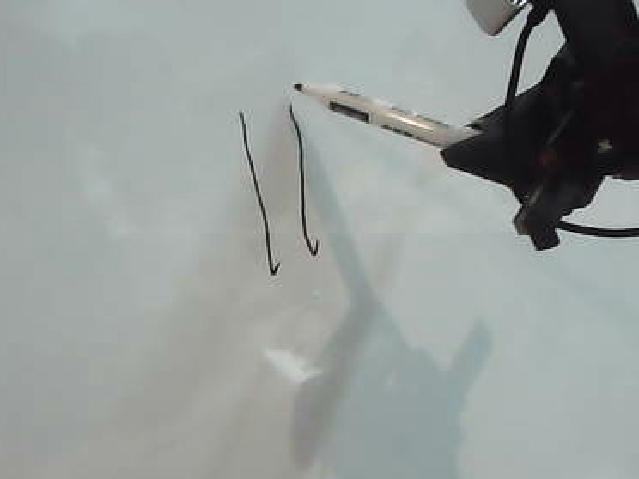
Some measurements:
> Is the spot at pixel [492, 385] located more distant from the camera compared to the spot at pixel [313, 66]?
(A) No
(B) Yes
(B)
> Is the spot at pixel [287, 388] located more distant from the camera compared to the spot at pixel [553, 4]?
(A) Yes
(B) No
(A)
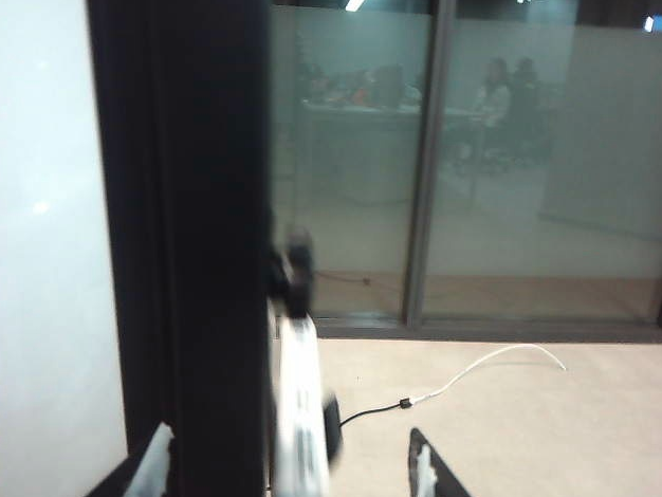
> Is the spot at pixel [140, 403] located more distant from the camera compared to the spot at pixel [572, 330]?
(A) No
(B) Yes
(A)
